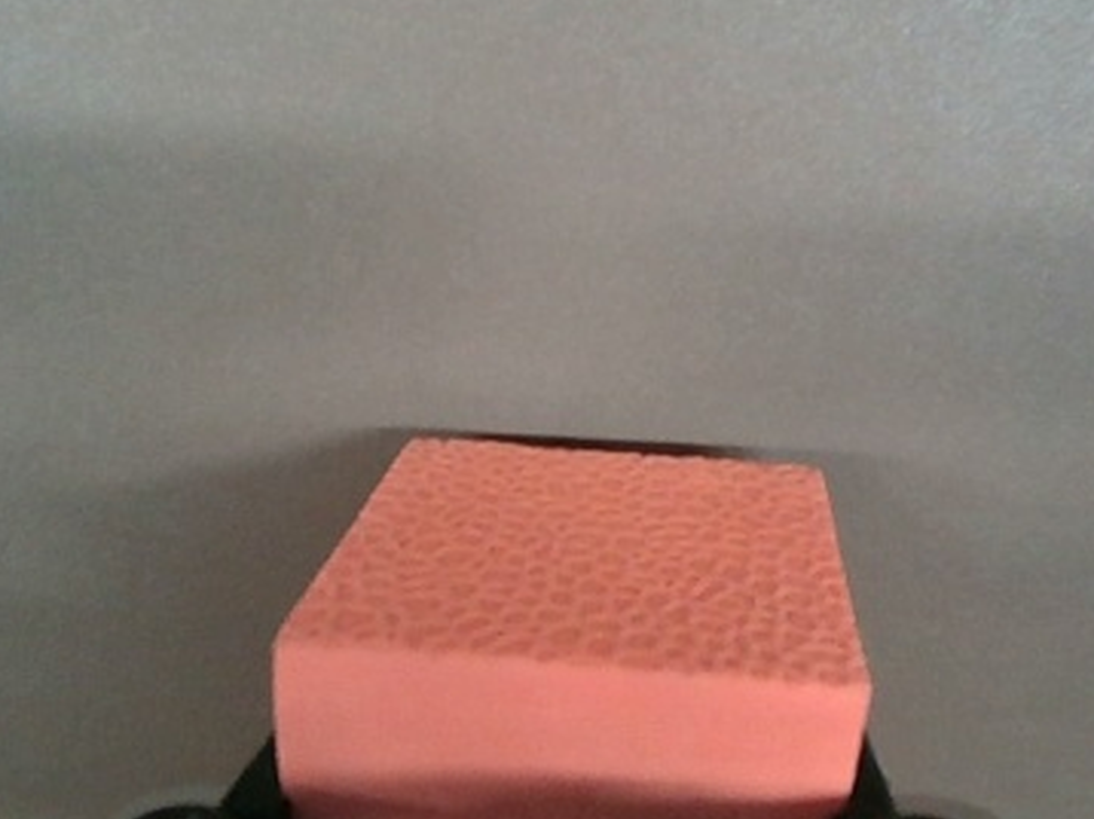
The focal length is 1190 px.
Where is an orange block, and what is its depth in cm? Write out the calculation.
Location: (572, 679)
Edges: (279, 739), (860, 739)
Size in pixels = 860 - 279 = 581 px
True size: about 5.9 cm
Distance from the camera = focal length * true size / size in pixels = 1190 * 5.9 / 581 = 12.1 cm
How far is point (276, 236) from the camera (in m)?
0.176
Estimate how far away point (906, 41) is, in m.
0.179
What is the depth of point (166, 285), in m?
0.176
